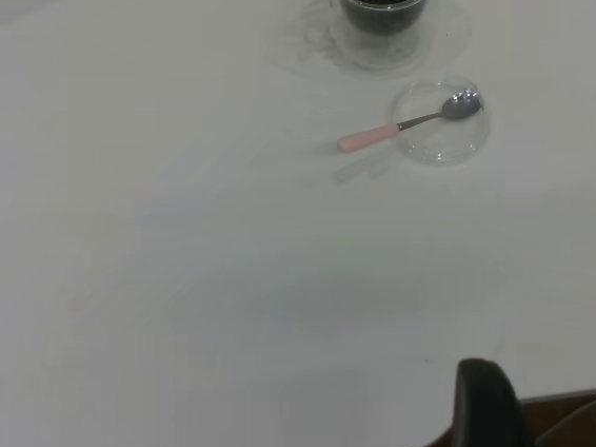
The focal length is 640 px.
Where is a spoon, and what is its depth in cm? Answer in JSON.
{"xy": [461, 104], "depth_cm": 56.3}
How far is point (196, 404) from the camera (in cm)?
46.1
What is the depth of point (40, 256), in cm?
51.3
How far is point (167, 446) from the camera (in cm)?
44.9
